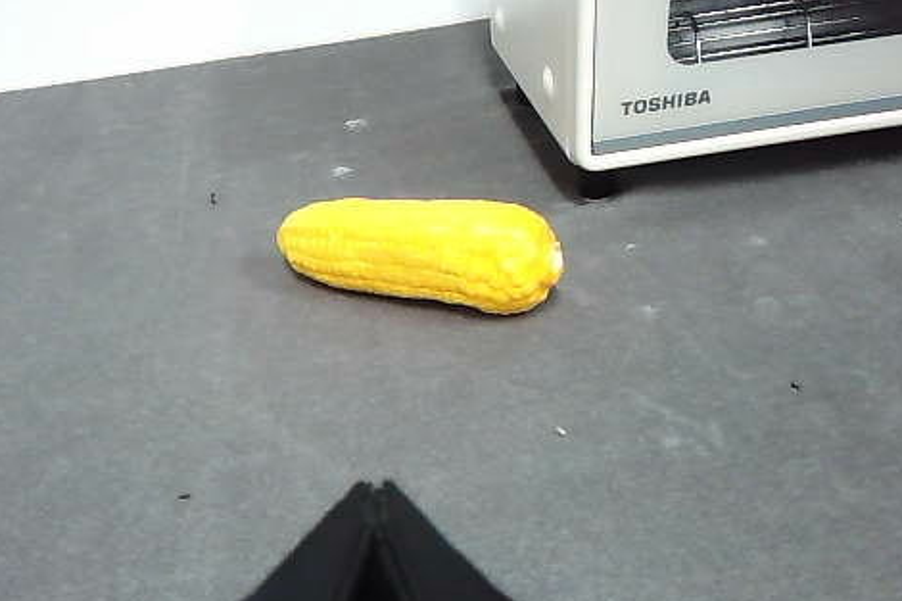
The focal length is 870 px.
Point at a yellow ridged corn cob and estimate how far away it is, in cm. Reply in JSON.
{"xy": [421, 250], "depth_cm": 35.6}
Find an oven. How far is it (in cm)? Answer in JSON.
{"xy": [743, 8], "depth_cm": 37.4}
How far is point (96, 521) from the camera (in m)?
0.292
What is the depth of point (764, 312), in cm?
34.3
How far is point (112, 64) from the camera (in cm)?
72.1
